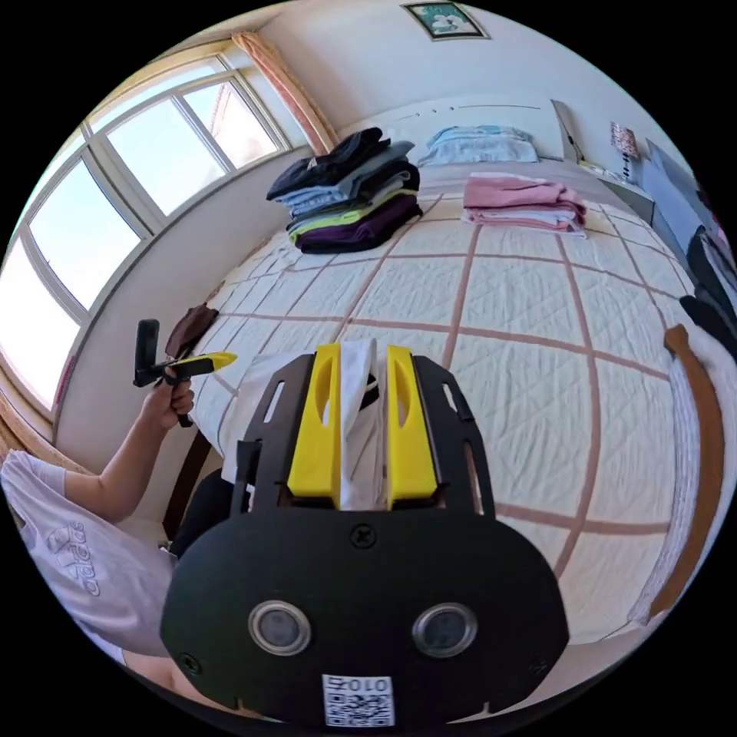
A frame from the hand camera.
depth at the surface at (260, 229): 116 cm
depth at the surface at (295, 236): 66 cm
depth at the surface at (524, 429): 19 cm
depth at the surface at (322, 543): 4 cm
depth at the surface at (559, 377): 19 cm
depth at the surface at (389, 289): 39 cm
